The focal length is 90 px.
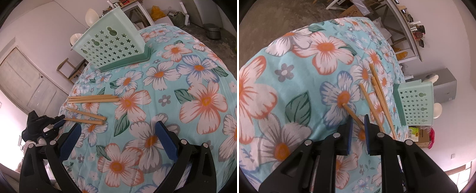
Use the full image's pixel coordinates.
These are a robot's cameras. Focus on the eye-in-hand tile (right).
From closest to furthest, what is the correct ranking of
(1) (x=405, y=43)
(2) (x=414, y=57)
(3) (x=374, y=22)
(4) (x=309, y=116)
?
1. (4) (x=309, y=116)
2. (2) (x=414, y=57)
3. (3) (x=374, y=22)
4. (1) (x=405, y=43)

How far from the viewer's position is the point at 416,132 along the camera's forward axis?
4.421 feet

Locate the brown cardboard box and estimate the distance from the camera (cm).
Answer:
(422, 138), 126.0 cm

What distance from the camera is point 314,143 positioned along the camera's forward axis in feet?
0.215

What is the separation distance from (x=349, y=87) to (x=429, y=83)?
244mm

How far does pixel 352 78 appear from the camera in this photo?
0.120 meters

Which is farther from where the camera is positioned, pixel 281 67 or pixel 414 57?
pixel 414 57

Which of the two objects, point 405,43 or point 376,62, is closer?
point 376,62

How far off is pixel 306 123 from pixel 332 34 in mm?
124

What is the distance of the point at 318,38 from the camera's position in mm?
91

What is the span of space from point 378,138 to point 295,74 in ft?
0.301

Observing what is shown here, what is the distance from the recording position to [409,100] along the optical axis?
282 millimetres

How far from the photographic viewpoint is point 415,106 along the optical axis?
0.279 meters

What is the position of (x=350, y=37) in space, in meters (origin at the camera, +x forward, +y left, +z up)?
(0.153, 0.015, 0.113)

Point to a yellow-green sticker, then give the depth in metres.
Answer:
(413, 132), 1.370 metres

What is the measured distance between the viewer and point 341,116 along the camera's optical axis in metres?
0.100

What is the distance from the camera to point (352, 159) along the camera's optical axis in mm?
101

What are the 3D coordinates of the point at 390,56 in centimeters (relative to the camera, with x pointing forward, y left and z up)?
(29.8, -12.0, 14.5)

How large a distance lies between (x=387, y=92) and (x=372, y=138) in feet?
0.497
